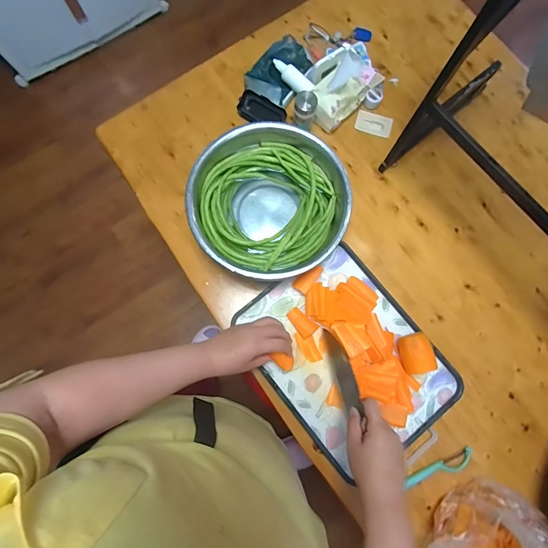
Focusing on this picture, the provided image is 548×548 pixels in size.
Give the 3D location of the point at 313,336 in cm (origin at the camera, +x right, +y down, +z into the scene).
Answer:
(7.5, 12.0, 62.0)

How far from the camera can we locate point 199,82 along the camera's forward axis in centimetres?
71.7

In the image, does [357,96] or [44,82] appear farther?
[44,82]

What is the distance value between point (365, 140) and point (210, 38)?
1.23m

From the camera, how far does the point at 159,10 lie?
155.3 cm

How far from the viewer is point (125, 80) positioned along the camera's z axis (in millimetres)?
1555

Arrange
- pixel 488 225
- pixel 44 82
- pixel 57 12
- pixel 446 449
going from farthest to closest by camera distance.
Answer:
1. pixel 44 82
2. pixel 57 12
3. pixel 488 225
4. pixel 446 449

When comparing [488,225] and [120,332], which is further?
[120,332]

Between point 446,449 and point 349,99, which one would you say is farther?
point 349,99

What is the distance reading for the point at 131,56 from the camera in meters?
1.55

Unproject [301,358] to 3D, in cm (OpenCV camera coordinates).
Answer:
(5.2, 16.1, 61.4)

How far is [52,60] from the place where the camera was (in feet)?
4.84

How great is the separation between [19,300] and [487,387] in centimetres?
165.8

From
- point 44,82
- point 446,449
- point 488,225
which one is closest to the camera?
point 446,449

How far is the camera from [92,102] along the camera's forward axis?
151.6 centimetres

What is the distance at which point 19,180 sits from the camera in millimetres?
1443

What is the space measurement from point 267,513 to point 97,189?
1.51 meters

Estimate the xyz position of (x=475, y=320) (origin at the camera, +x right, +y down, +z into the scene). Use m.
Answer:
(0.408, 0.093, 0.654)

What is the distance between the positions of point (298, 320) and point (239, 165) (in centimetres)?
31.4

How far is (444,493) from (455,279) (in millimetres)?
401

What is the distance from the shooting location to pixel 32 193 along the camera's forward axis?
1431 mm

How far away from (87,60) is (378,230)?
1.71 metres

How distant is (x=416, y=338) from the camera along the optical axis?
575 mm
